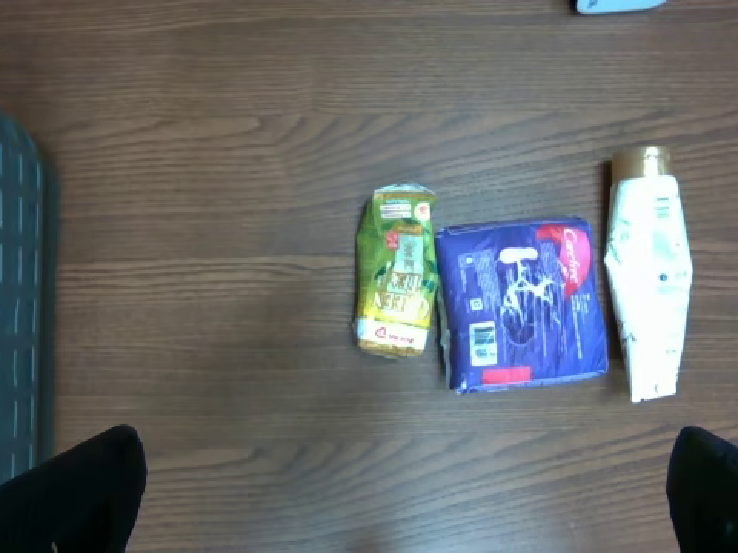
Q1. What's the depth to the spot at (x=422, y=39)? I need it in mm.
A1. 445mm

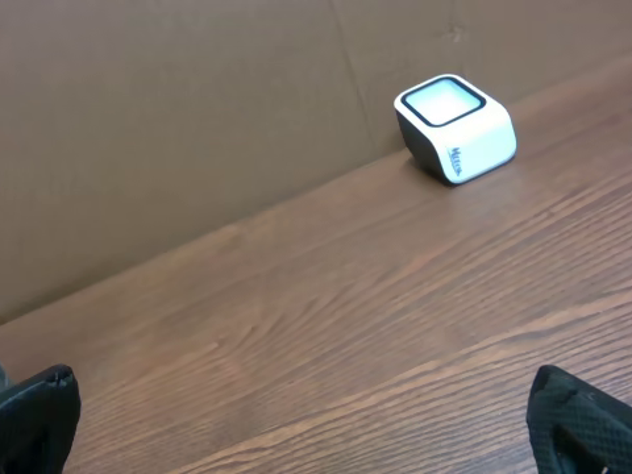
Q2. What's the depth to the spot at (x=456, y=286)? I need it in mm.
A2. 353mm

